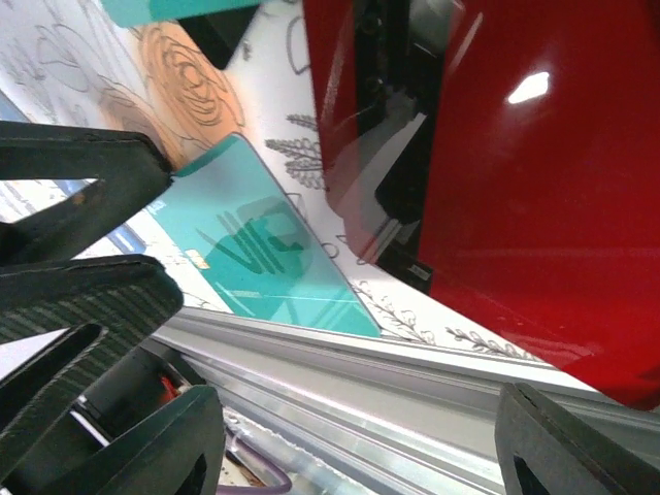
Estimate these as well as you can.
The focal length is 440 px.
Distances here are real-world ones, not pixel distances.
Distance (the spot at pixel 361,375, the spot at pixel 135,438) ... 89 millimetres
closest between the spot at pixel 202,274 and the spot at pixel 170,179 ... the spot at pixel 170,179
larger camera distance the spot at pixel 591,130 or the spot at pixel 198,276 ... the spot at pixel 198,276
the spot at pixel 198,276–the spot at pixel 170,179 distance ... 62 millimetres
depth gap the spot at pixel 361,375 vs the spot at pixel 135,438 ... 78 millimetres
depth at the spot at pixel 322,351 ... 168 millimetres
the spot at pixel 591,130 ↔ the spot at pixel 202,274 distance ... 145 millimetres
